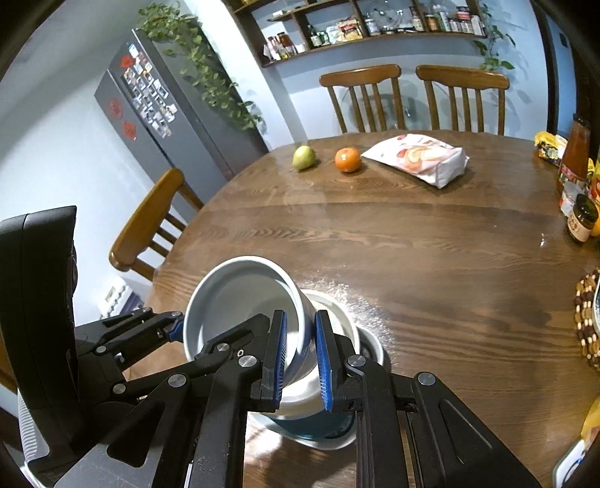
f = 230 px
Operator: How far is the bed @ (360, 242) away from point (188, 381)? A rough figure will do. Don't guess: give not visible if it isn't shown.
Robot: not visible
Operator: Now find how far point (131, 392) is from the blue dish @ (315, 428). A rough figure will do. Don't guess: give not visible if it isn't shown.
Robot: 18 centimetres
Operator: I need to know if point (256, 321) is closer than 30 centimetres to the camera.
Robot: Yes
